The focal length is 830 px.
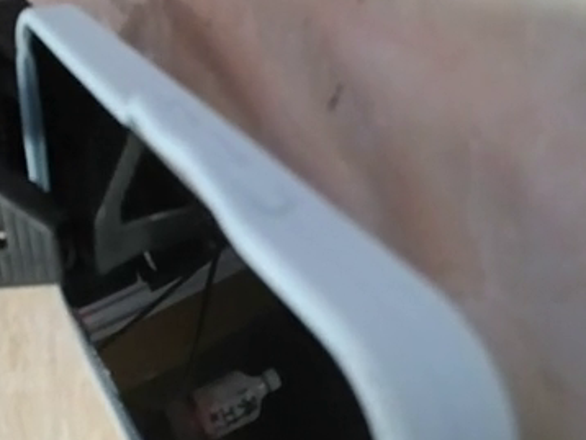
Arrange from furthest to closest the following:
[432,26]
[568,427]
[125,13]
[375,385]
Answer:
[125,13] > [432,26] > [568,427] > [375,385]

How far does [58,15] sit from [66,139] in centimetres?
2.6

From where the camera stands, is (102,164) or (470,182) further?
(102,164)

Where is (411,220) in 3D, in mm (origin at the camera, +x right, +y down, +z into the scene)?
(17, 0, 123)

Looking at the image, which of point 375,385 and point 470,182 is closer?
point 375,385

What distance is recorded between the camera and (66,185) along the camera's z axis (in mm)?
168

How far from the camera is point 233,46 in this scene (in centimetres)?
16.8

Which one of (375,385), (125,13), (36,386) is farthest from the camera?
(36,386)

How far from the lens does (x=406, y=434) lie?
0.062 metres

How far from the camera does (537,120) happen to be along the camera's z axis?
103 millimetres

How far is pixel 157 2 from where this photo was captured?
0.657ft

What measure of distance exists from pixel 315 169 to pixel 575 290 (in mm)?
57

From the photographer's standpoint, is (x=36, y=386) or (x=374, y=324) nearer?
(x=374, y=324)

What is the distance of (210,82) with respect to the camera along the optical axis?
0.578 ft

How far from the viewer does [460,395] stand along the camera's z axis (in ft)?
0.213

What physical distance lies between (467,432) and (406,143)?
0.065 m

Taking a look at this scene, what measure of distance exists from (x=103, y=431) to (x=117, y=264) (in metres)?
0.092

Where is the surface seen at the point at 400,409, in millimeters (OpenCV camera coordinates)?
(8, 14, 63)

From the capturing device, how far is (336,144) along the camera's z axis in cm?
13.8

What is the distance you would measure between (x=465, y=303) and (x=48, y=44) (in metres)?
0.098

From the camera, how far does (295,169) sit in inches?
5.85

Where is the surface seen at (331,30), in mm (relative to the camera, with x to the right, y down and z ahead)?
(7, -32, 140)

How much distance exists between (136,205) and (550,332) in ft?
0.248
